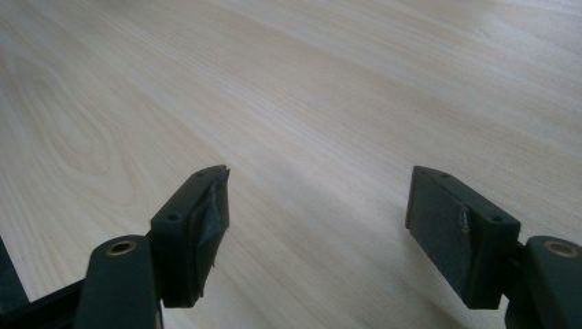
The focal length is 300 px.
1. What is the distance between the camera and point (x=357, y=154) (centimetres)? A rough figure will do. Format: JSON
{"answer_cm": 13}
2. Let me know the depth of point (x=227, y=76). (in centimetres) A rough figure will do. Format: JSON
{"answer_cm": 18}
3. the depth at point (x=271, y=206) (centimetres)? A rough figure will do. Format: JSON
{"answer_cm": 13}
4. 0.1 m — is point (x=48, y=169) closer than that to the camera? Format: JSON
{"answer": false}
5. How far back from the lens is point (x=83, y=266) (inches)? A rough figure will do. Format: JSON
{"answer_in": 6}
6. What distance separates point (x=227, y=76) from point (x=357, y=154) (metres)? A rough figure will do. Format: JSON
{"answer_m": 0.09}
